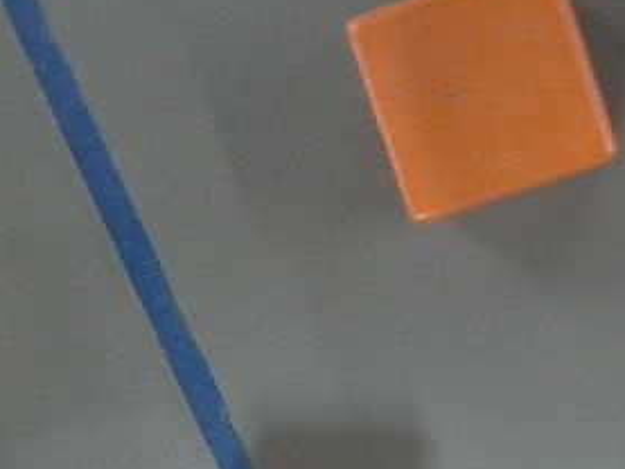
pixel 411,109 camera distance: 23.1 cm
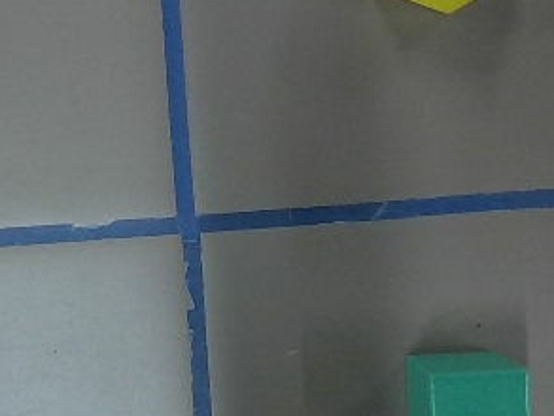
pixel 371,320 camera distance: 48.3 cm
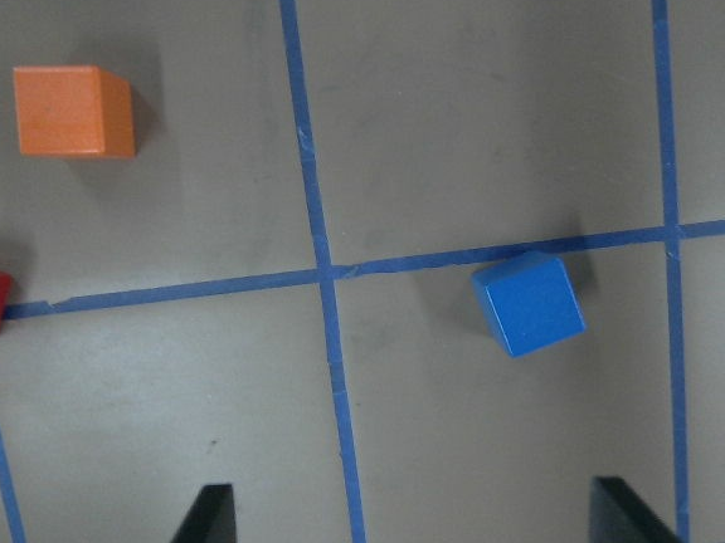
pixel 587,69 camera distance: 38.0 cm
